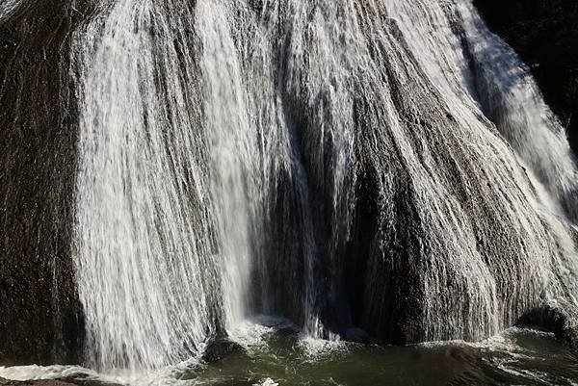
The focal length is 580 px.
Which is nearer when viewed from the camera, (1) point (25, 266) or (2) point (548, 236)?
(1) point (25, 266)

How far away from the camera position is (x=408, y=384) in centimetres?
927

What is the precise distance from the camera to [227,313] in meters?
10.6

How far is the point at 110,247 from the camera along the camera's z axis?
9672mm

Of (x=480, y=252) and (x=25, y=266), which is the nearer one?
(x=25, y=266)

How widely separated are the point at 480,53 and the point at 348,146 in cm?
597

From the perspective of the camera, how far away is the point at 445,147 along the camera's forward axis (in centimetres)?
1180

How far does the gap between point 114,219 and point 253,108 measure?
3.56 m

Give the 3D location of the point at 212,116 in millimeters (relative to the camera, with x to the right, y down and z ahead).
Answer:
(-1477, -1468, 11273)

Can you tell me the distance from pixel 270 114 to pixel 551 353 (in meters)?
6.80

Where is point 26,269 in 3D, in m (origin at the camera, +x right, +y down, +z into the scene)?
(-4.09, 1.19, 9.11)

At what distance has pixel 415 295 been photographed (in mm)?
10320

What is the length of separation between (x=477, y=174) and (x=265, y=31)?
5.24 meters

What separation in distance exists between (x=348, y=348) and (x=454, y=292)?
2171mm

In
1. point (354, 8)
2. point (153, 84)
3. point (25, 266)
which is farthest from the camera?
point (354, 8)

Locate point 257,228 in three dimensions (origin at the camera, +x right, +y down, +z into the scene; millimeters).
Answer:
(-602, 685, 11242)

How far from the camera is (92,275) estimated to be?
944 centimetres

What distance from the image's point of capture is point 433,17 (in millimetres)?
14758

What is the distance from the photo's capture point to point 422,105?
477 inches

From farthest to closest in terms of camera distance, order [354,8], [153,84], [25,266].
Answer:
[354,8]
[153,84]
[25,266]

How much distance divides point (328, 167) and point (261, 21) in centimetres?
353

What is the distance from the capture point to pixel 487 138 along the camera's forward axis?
12828mm
